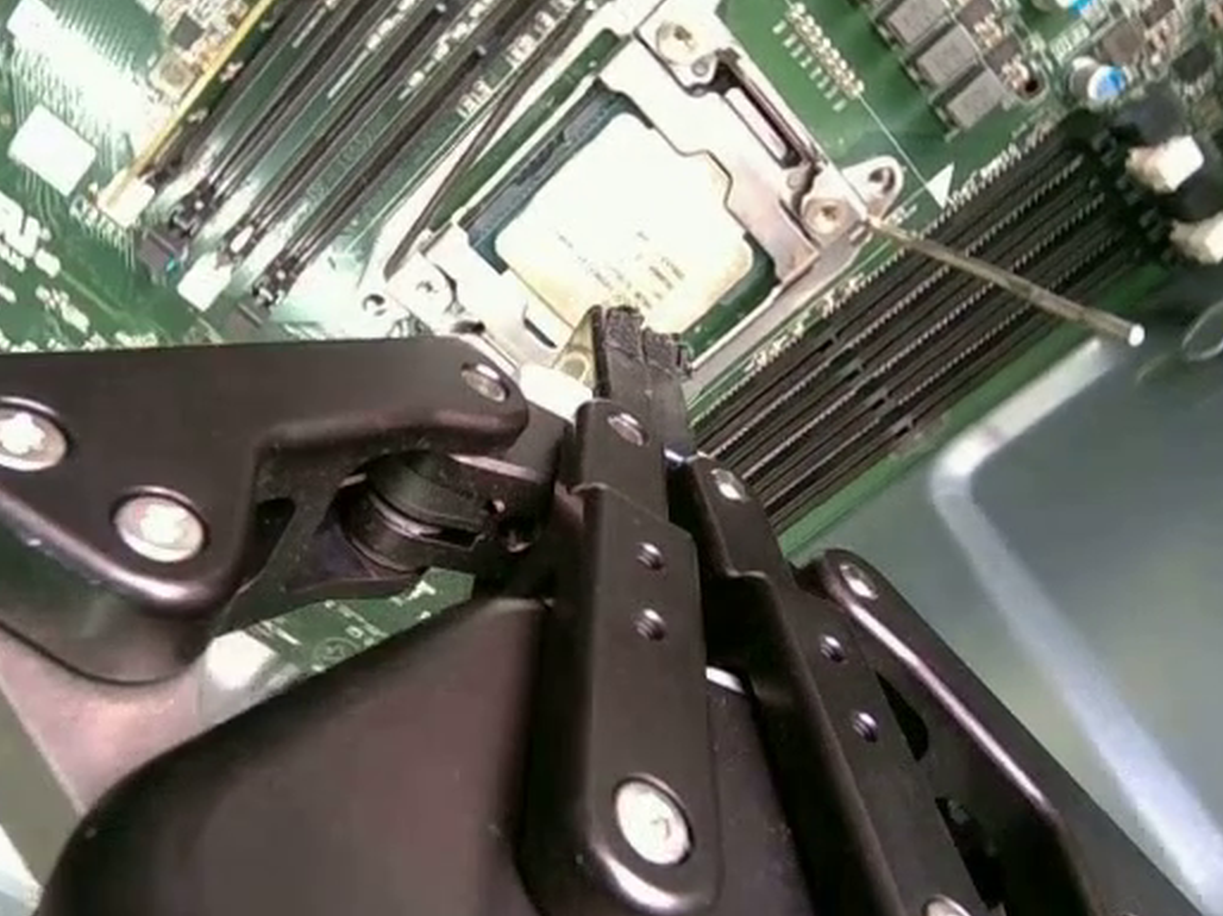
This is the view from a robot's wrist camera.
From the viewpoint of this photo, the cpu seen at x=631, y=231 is 7.5 in away.
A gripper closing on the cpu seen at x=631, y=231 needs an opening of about 1.7 in.
